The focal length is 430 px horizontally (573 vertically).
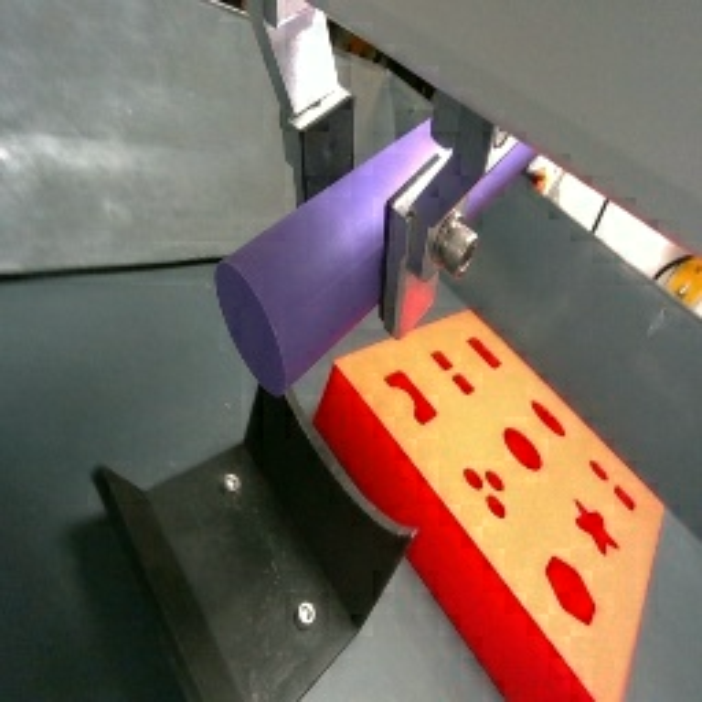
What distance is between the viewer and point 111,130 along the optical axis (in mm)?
363

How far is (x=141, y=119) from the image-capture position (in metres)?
0.383

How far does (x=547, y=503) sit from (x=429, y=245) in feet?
0.875

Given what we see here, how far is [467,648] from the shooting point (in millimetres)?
275

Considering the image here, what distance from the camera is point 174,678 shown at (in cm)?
20.1

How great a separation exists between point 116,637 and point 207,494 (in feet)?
0.239

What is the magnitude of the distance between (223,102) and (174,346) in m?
0.223

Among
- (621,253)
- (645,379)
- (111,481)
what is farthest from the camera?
(621,253)

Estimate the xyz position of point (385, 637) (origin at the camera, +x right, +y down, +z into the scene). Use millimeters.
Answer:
(25, 130, 257)

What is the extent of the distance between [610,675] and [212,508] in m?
0.239

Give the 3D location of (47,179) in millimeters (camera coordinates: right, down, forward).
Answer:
(-227, -99, 326)

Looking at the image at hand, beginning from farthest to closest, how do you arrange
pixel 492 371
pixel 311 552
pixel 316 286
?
pixel 492 371 → pixel 311 552 → pixel 316 286

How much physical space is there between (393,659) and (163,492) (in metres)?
0.154

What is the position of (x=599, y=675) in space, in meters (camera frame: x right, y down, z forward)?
(0.143, 0.136, 0.236)

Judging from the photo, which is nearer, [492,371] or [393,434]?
[393,434]

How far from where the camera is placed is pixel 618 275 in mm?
518

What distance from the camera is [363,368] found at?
0.329 m

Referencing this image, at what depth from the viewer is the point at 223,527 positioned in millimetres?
251

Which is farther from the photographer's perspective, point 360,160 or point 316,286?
point 360,160

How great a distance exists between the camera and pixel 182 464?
0.899ft

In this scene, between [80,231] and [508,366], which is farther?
[508,366]

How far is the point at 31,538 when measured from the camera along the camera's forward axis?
21.3 centimetres

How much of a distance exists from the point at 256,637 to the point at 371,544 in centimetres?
7.0
